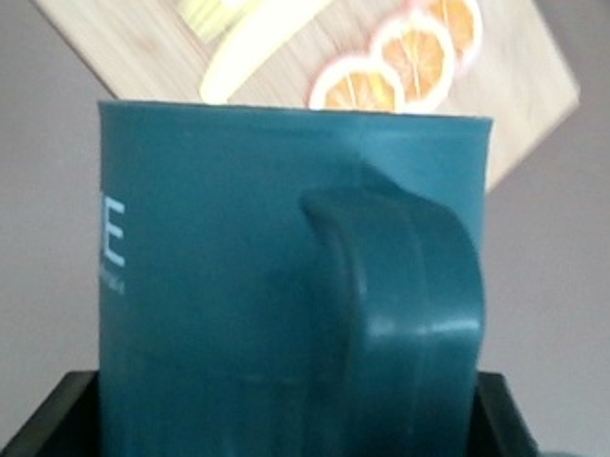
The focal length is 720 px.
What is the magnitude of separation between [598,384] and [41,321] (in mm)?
431

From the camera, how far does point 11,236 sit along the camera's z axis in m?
0.36

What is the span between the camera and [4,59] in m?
0.34

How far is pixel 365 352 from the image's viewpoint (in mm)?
98

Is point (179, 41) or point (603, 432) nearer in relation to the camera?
point (179, 41)

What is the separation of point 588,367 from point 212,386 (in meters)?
0.53

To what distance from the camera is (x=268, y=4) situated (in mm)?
362

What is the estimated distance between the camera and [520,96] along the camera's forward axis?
457 millimetres

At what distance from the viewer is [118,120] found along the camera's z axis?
113mm

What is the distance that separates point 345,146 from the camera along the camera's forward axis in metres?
0.10

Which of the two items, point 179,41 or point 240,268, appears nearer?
point 240,268

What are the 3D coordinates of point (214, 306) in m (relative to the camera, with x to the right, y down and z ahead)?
(-0.013, 0.011, 0.109)

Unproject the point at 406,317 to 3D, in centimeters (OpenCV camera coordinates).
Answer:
(1.4, 1.2, 9.9)

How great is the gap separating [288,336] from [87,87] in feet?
0.93

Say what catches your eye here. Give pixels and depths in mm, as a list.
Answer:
- cup [268, 312]: 107 mm

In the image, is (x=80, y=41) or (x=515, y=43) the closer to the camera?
(x=80, y=41)

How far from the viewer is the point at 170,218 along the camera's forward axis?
0.360 feet

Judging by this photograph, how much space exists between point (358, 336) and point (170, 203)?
0.115 ft
